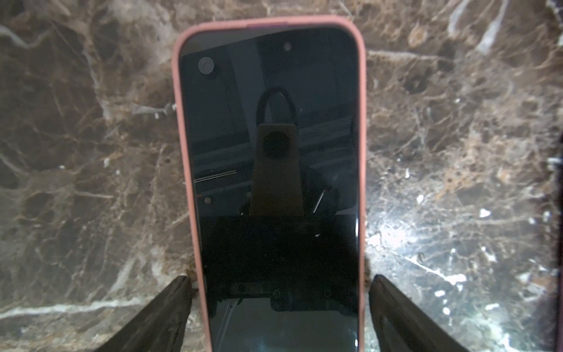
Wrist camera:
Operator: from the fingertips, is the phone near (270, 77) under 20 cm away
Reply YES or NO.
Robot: YES.
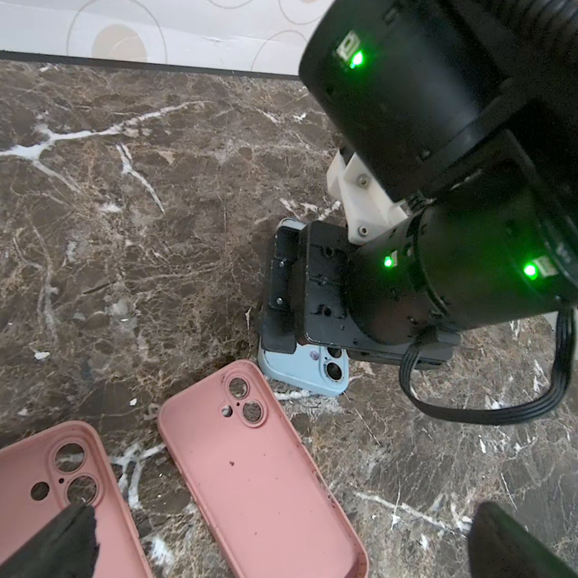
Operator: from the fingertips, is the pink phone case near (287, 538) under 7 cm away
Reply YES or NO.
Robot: NO.
